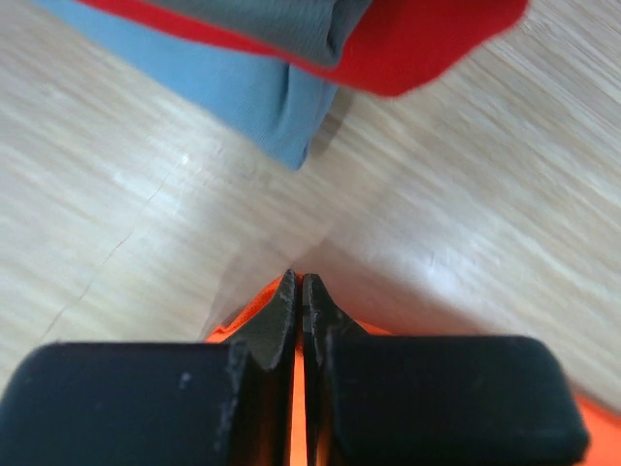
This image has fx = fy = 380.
Compare the spot at 313,79 with the spot at 386,142: which one is closer to the camera?
Answer:
the spot at 313,79
How far is the spot at 198,250 from the spot at 147,299? In centimeters, please. No need to be exact.
Answer:
approximately 4 cm
What is the distance between the spot at 313,79 and the spot at 386,142, measured point to point? In centimeters, please. No need to be exact.
Answer:
approximately 5 cm
So how far away from us is the spot at 117,208 in this picture? In centimeters, please. No need to be exact.
Answer:
approximately 17 cm
